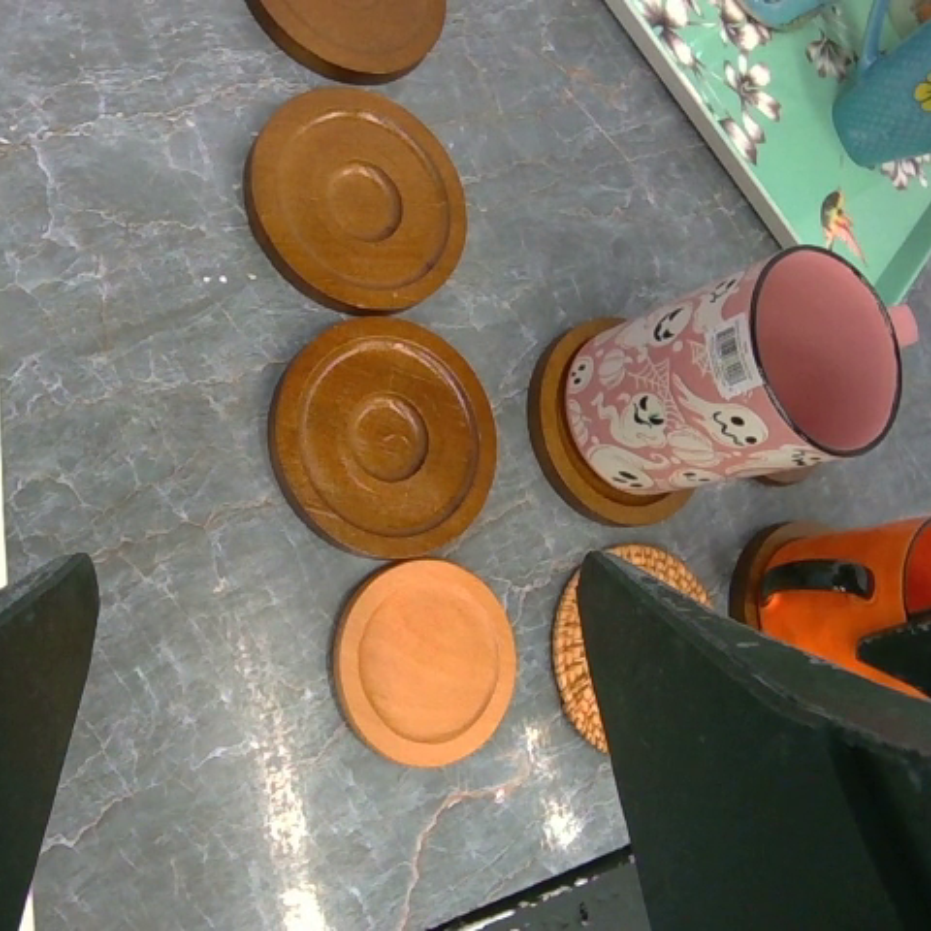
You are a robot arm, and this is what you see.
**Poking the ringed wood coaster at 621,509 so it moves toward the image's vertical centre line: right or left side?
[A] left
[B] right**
[B] right

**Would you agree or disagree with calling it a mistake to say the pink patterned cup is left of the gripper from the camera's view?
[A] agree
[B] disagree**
[A] agree

